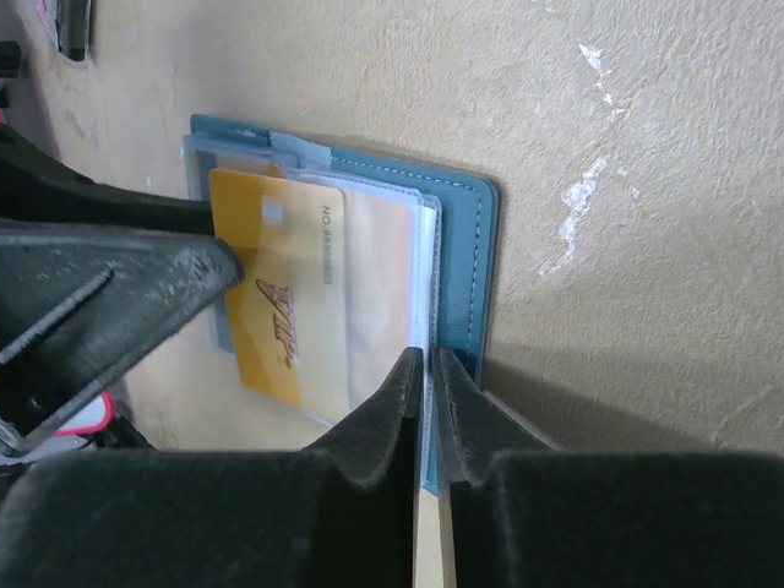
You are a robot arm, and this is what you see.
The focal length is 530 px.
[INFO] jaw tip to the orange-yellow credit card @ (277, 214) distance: 0.067 m
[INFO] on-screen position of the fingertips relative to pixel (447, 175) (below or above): below
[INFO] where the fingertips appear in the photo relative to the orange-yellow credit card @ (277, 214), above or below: below
